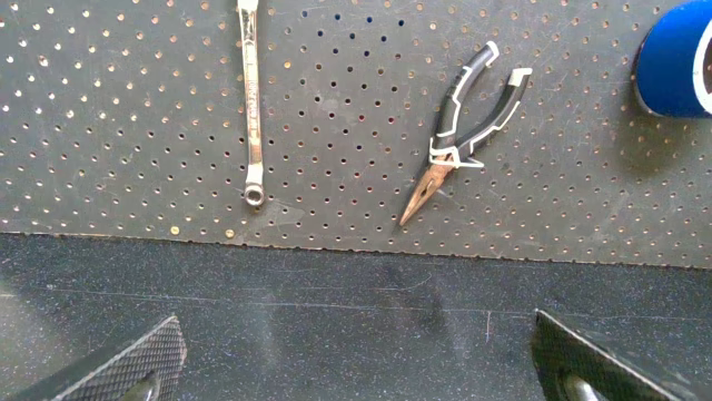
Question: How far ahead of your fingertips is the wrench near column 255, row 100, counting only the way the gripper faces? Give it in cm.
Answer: 22.9

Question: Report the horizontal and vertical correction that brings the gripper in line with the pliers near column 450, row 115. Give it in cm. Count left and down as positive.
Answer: [-7.1, -0.2]

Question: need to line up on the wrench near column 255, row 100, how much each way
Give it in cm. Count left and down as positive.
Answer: [9.3, -1.5]

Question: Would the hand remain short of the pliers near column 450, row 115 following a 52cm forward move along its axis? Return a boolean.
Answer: False

